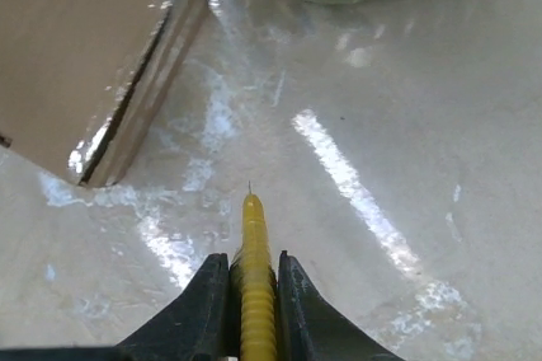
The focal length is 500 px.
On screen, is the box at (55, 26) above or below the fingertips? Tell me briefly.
In the image, the box at (55, 26) is above the fingertips.
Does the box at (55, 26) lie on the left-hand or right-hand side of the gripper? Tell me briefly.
Looks like left.
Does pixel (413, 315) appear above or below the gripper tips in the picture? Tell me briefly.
Pixel (413, 315) appears below the gripper tips in the picture.
